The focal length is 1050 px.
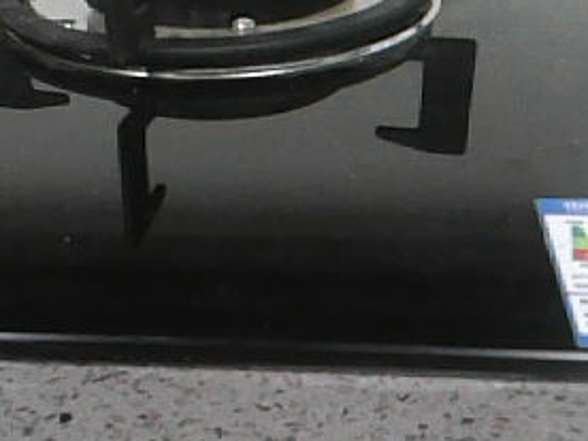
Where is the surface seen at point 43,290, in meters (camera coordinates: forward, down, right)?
(0.245, 0.017, -0.059)

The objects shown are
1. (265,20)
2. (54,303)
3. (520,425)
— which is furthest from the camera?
(265,20)

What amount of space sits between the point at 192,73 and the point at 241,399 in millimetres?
164

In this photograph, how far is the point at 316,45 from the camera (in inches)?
14.33

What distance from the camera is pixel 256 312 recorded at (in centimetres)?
23.7

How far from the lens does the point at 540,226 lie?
0.887ft

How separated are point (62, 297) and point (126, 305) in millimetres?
16

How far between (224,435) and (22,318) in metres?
0.059

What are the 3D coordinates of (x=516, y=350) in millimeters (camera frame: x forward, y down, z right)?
(225, 28, 47)

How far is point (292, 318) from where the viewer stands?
9.25 inches

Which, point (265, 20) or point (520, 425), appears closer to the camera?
point (520, 425)

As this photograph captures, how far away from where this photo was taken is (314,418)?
21.3 centimetres

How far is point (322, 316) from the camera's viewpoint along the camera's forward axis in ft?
0.773

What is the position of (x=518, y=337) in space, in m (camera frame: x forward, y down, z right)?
(0.228, 0.025, 0.048)

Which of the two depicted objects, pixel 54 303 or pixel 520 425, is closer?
pixel 520 425

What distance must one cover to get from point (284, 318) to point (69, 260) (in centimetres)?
5.9

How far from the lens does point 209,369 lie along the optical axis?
227 millimetres

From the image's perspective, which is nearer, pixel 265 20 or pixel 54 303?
pixel 54 303

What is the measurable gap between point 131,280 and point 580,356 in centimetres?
10.3

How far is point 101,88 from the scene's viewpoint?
352 mm

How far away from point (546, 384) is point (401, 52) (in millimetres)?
185

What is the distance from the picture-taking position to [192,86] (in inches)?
13.97

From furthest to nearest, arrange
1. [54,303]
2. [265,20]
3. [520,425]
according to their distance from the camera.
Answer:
[265,20]
[54,303]
[520,425]
